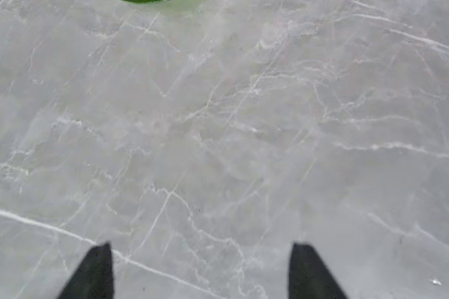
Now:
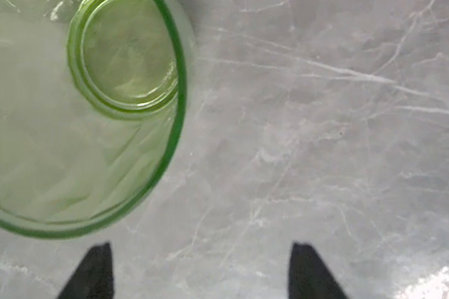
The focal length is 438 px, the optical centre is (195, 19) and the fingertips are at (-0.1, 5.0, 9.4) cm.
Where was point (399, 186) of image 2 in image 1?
[354, 68]
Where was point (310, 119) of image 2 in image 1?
[295, 20]
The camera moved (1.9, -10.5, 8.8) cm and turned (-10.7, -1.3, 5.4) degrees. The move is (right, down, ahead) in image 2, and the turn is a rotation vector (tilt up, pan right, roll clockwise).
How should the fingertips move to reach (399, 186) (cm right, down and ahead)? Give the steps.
Match in image 1: (354, 68)
Lens distortion: small
Without the rotation = (354, 68) rotated by (10.7, 1.3, -5.4) degrees = (365, -30)
Disparity in y = -30 − 186 = -216 px
Pixels from centre = -30 − 19 = -49 px
Depth = (focal length × move down − pixels from centre × move ahead) ÷ disparity = (438 × (-10.5) − (-49) × 8.8) ÷ (-216) = (-4599 − (-431.2)) ÷ (-216) = -4167.8 ÷ (-216) = 19.3 cm
Right of the camera ≈ 8.9 cm
Down from the camera ≈ 6.9 cm
From the fingertips = (right, down, depth) − fingertips = (8.9, 6.9, 19.3) − (-0.1, 5.0, 9.4) = (9.0, 1.9, 9.9) cm
Would the fingertips close on that exact spot? no
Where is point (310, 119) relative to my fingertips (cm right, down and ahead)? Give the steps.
Match in image 1: (295, 20)
Lens distortion: small
Without the rotation = (295, 20) rotated by (10.7, 1.3, -5.4) degrees = (303, -73)
Disparity in y = -73 − 119 = -192 px
Pixels from centre = -73 − 19 = -92 px
Depth = (focal length × move down − pixels from centre × move ahead) ÷ disparity = (438 × (-10.5) − (-92) × 8.8) ÷ (-192) = (-4599 − (-809.6)) ÷ (-192) = -3789.4 ÷ (-192) = 19.7 cm
Right of the camera ≈ 5.2 cm
Down from the camera ≈ 4.2 cm
From the fingertips = (right, down, depth) − fingertips = (5.2, 4.2, 19.7) − (-0.1, 5.0, 9.4) = (5.3, -0.8, 10.3) cm
Would the fingertips close on that exact spot? no
